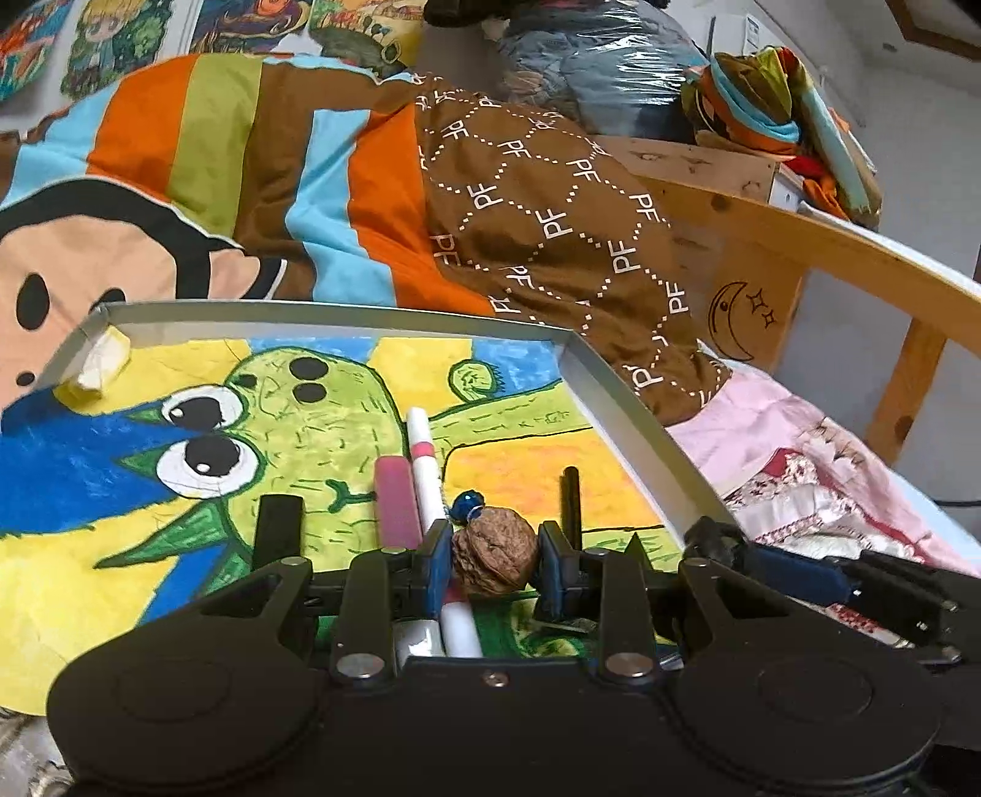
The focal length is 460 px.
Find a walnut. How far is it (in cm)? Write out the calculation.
Pixel: (495, 550)
Opposite edges: (494, 507), (494, 595)
Size in the image = 595 - 507 = 88 px
Real size: about 2.8 cm
Distance = focal length * real size / size in the image = 460 * 2.8 / 88 = 14.6 cm
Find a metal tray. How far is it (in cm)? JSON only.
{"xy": [620, 399], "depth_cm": 29.8}
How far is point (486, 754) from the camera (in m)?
0.044
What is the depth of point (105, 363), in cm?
21.0
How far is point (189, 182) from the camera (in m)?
0.301
